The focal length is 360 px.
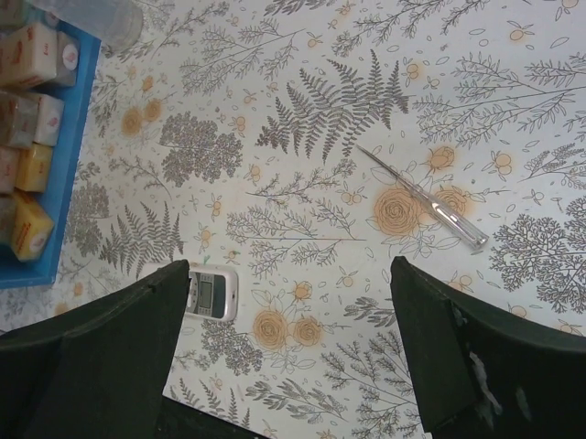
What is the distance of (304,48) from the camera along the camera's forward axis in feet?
1.177

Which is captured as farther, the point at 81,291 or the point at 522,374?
the point at 81,291

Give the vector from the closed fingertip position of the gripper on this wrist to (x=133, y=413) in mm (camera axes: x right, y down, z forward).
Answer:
(-43, 33, -51)

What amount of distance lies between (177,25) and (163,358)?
44.7 centimetres

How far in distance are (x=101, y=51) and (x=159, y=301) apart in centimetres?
53.3

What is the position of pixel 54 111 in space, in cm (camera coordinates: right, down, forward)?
(-34.3, -16.2, 51.1)

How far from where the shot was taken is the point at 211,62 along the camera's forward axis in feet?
1.360

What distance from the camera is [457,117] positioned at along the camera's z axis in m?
0.291

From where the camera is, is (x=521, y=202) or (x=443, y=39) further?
(x=443, y=39)

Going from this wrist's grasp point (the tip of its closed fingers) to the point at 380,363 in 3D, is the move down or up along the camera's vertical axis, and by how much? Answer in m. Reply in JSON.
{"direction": "down", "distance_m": 0.103}

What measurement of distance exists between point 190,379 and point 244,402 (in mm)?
75

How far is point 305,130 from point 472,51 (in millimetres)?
156

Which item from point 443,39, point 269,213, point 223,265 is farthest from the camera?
point 223,265

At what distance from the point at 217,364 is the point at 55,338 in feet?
1.141

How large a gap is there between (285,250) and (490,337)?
0.944 feet

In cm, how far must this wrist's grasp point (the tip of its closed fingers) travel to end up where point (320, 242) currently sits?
19.4

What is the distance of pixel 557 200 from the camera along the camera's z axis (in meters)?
0.258

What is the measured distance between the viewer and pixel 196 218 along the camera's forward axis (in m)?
0.414

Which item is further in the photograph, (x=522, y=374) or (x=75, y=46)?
(x=75, y=46)

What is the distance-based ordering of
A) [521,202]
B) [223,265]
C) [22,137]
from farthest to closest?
[22,137]
[223,265]
[521,202]

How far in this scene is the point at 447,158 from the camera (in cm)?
29.3

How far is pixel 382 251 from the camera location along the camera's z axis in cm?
31.5

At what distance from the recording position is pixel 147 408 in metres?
0.108

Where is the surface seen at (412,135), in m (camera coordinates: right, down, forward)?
(0.102, -0.075, 0.307)

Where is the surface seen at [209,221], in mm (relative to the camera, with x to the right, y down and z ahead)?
(-95, -2, 405)

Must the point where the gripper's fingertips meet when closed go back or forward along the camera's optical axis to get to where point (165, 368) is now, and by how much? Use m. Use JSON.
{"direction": "back", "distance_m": 0.027}

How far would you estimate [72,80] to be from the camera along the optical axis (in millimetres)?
509
